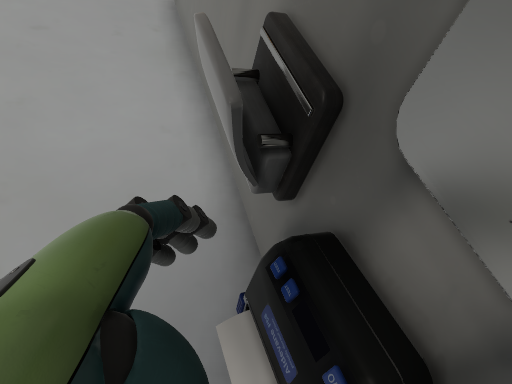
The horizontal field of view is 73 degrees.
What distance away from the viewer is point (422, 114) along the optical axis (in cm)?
13.8

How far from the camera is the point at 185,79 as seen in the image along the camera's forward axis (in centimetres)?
53.2

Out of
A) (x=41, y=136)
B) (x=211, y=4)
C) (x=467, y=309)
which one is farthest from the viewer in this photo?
(x=211, y=4)

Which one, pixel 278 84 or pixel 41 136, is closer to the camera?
pixel 278 84

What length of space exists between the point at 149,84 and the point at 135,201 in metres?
0.365

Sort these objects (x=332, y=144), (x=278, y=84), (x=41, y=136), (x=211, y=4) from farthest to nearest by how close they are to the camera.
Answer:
(x=211, y=4), (x=41, y=136), (x=278, y=84), (x=332, y=144)

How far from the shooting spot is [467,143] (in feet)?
0.398

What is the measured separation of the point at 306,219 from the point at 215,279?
0.395ft

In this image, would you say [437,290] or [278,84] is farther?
[278,84]

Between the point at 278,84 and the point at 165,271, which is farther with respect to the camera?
the point at 165,271

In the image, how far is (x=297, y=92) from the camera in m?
0.227

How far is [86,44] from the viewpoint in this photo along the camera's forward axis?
528mm

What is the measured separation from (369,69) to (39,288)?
0.181 m

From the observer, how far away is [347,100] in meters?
0.209

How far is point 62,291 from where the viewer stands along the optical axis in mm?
84

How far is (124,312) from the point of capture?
10.0 cm

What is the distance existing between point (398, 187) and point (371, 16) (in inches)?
3.65

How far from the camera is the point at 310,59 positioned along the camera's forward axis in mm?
227

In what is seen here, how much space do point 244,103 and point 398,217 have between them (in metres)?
0.148

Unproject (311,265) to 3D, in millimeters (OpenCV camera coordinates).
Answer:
(32, 42, 198)

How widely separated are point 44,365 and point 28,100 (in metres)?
0.451

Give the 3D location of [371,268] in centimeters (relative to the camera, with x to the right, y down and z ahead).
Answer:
(6.7, 4.4, 20.1)

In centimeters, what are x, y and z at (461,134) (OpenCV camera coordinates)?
(7.3, -2.0, 12.3)
